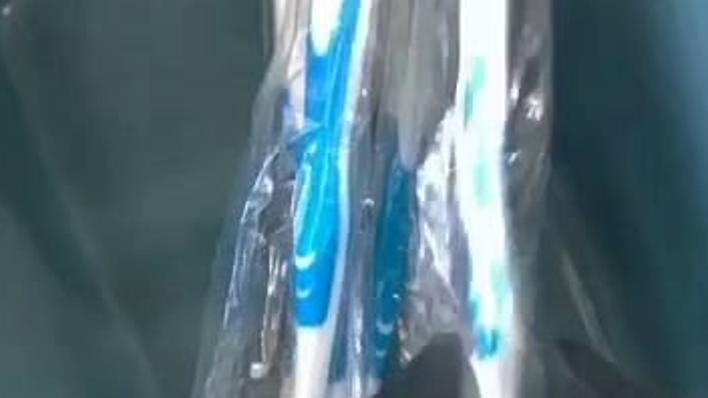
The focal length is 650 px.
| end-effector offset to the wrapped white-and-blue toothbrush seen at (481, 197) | left by 0.2 inches, up by 1.2 inches and back by 0.2 inches |
